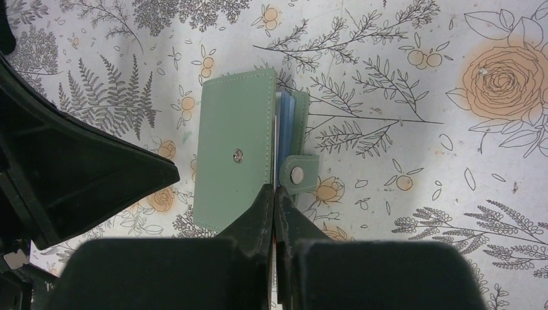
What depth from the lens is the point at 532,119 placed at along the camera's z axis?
0.149 meters

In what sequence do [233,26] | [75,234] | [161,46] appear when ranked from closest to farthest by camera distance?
1. [75,234]
2. [233,26]
3. [161,46]

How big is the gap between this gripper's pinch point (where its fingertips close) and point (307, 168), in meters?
0.035

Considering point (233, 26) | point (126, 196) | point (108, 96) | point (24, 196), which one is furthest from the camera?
point (108, 96)

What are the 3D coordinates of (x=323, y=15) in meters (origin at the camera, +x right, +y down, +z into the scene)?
(0.032, -0.097, 0.190)

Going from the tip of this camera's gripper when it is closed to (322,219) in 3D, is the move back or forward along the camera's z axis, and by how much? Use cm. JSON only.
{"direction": "forward", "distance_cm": 4.0}

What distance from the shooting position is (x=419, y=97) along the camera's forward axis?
0.169 m

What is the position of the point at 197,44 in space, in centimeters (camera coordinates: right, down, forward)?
(-6.4, -9.3, 22.6)

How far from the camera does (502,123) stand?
0.154m

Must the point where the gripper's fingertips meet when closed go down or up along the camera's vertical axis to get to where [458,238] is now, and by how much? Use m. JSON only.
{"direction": "down", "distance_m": 0.029}

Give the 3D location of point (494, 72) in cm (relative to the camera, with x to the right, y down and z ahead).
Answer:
(12.2, -4.9, 15.6)

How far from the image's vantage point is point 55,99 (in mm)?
289

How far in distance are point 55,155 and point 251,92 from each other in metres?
0.111

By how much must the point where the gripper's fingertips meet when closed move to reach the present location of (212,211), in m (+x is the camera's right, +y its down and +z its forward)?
(-0.043, 0.018, 0.040)

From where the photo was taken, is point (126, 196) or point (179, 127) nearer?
point (126, 196)

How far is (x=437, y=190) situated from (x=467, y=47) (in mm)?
85

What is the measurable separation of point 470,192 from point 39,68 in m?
0.411

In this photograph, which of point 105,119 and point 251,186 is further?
point 105,119

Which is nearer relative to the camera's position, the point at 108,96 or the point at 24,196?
the point at 24,196

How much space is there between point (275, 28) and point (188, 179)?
13.5cm

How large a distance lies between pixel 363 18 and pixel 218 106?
111 mm

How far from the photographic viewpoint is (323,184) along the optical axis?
0.189 meters

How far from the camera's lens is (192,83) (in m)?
0.228

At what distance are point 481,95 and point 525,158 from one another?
4.1 cm

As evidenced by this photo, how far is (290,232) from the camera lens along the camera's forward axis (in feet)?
0.275

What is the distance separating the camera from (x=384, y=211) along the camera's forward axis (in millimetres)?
176

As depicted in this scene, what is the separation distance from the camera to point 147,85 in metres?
0.245
